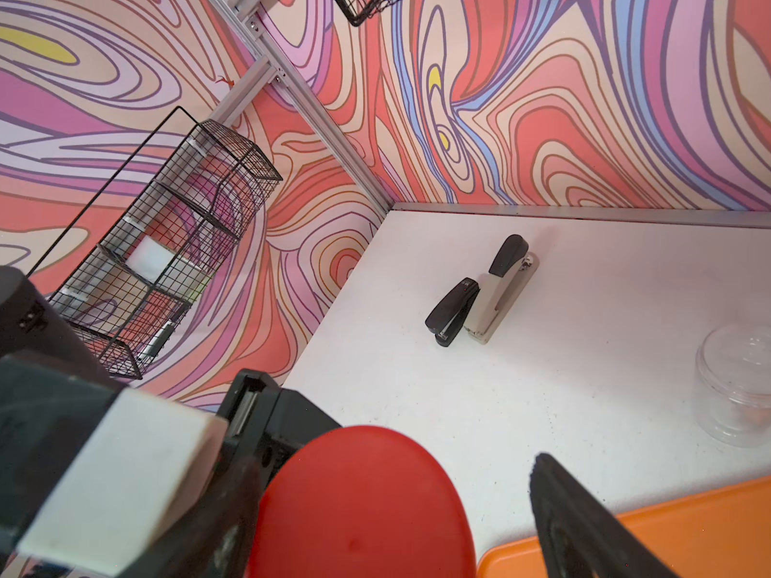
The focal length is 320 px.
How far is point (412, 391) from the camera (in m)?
0.51
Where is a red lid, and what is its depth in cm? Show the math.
Location: (362, 499)
Endpoints: (260, 501), (461, 501)
Apparent span = 461 - 260 = 201 px
Physical span ~ 5.9 cm
Distance from the camera = focal length * physical span / apparent span = 320 * 5.9 / 201 = 9.4 cm
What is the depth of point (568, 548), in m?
0.08
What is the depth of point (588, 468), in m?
0.33
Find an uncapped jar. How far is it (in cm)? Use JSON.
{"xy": [752, 386], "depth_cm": 21.8}
